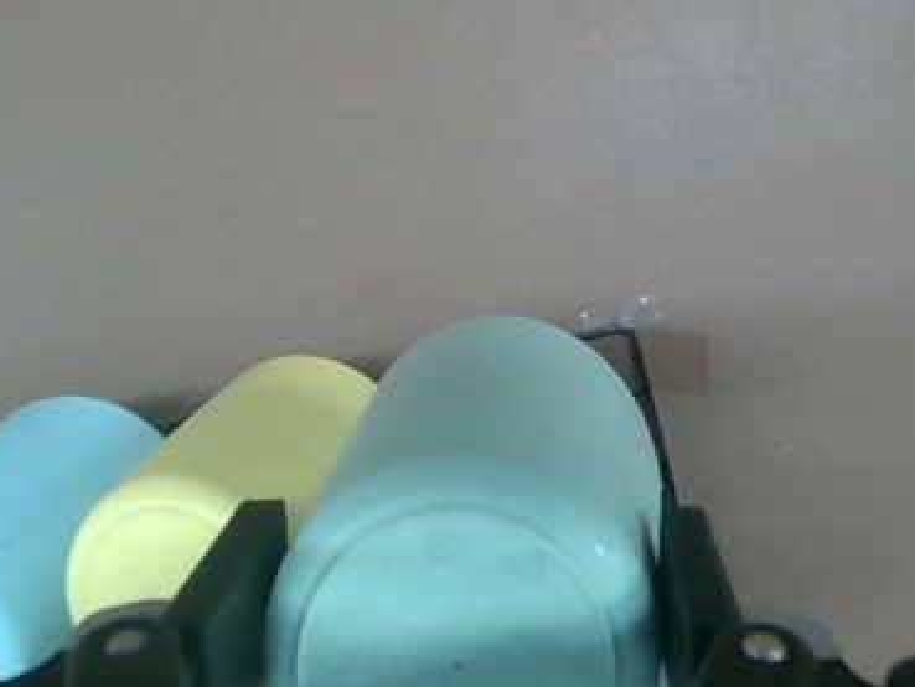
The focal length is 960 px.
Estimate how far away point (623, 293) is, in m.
0.374
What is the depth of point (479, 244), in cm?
37.8
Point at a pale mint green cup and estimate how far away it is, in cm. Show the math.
Location: (462, 631)
Edges: (288, 555), (653, 555)
Size in pixels = 653 - 288 = 365 px
Actual size ~ 5.1 cm
Distance = focal length * actual size / size in pixels = 960 * 5.1 / 365 = 13.4 cm
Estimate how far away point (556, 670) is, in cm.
12.9
